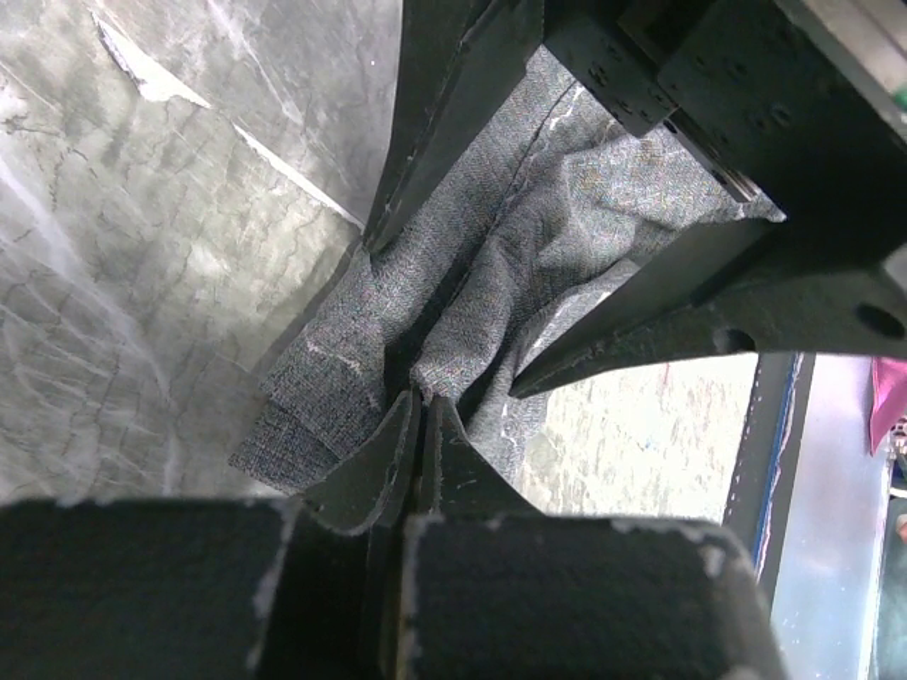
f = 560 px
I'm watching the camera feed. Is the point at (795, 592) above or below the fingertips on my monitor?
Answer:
below
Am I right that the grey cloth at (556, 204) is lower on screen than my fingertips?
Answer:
no
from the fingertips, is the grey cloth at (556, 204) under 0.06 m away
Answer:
no
